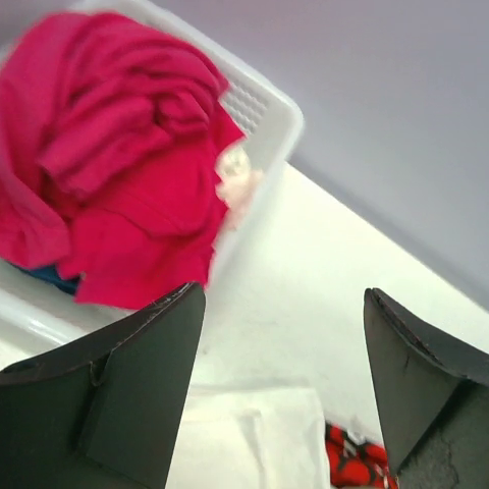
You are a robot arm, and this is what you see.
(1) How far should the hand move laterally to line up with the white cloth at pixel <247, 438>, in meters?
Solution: 0.045 m left
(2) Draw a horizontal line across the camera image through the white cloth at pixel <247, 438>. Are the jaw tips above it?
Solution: yes
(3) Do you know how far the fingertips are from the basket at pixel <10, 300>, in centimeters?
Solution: approximately 24.0 cm
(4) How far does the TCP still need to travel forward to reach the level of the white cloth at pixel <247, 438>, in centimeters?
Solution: approximately 2.6 cm
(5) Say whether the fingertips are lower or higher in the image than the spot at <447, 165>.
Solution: lower
